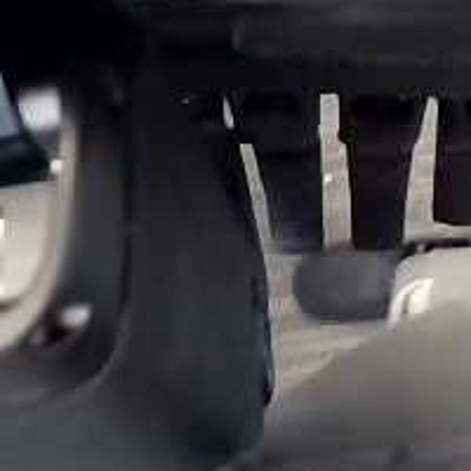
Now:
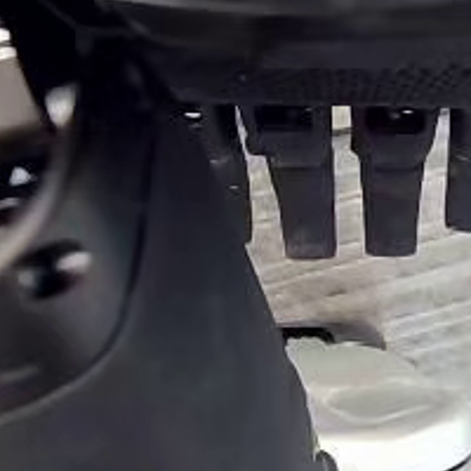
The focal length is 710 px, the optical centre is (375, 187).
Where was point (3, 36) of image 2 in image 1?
moved
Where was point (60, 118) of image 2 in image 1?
moved
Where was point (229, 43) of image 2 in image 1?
on the gripper
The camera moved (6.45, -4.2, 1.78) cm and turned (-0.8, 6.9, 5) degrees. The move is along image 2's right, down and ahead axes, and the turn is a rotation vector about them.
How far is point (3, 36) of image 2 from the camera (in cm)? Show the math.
Same point in image 1: it moved, so can't triangulate
Depth ≈ 5.8 cm
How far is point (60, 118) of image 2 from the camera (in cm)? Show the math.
Same point in image 1: it moved, so can't triangulate
Depth ≈ 6.2 cm
